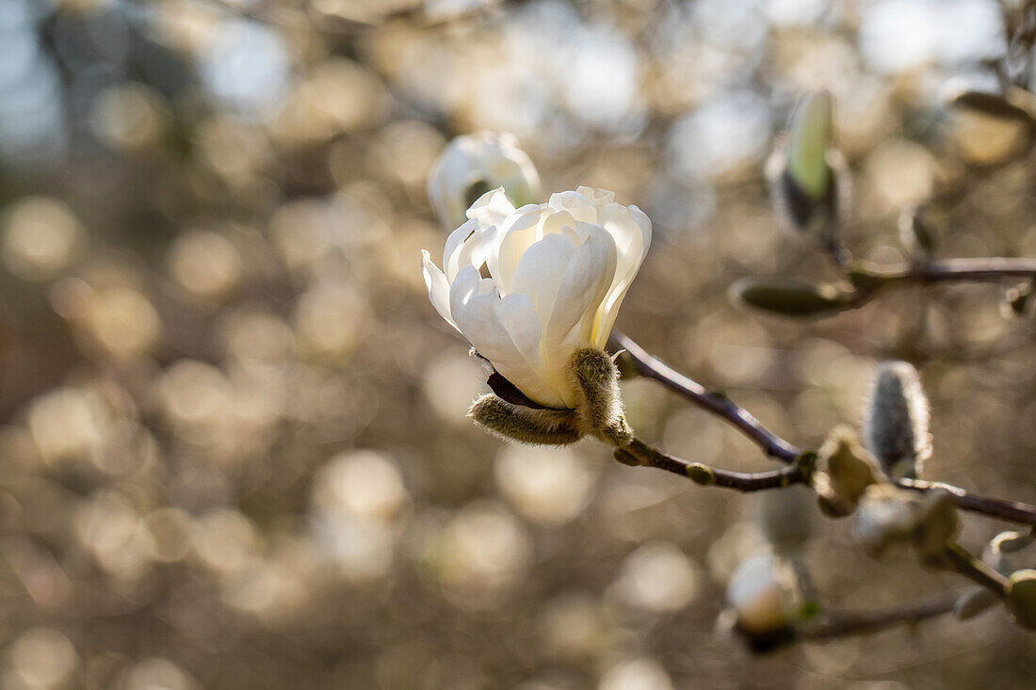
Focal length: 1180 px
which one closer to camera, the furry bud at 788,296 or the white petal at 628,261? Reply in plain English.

Of the furry bud at 788,296 and the white petal at 628,261, nearest the camera position is the white petal.

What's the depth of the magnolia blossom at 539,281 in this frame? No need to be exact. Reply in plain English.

From the viewpoint of this photo, the magnolia blossom at 539,281 is 19 cm away.

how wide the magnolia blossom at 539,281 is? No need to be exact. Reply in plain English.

In reality, the magnolia blossom at 539,281 is 4 cm wide.

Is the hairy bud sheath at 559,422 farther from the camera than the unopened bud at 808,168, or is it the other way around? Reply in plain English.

Of the hairy bud sheath at 559,422 and the unopened bud at 808,168, the more remote from the camera is the unopened bud.

